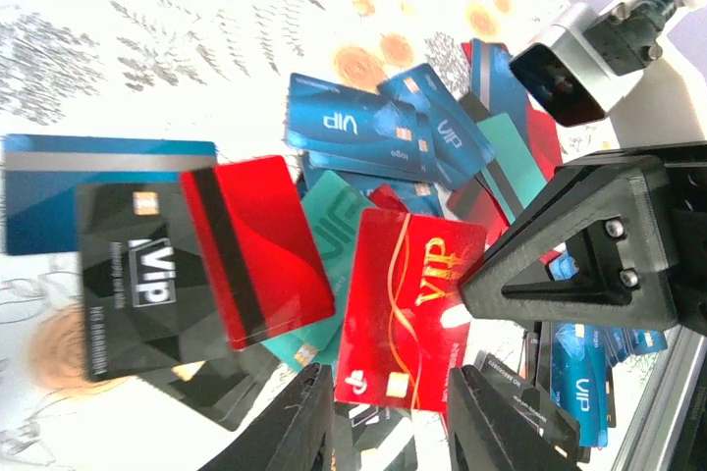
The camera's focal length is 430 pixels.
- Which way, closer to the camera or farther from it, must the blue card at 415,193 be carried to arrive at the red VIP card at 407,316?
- closer
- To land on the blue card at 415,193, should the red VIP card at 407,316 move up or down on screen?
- up
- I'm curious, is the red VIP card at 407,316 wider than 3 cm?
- yes
